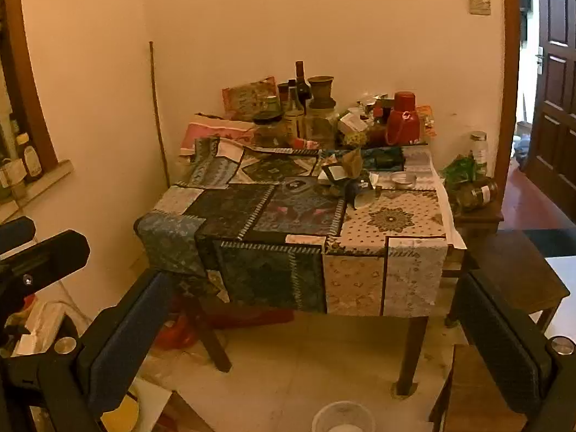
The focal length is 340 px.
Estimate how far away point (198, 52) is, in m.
1.264
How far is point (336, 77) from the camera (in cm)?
121.6
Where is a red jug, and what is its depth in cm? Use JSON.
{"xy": [404, 124], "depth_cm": 90.4}
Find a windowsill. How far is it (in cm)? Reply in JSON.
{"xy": [58, 176], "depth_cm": 89.2}
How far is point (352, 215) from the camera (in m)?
0.731
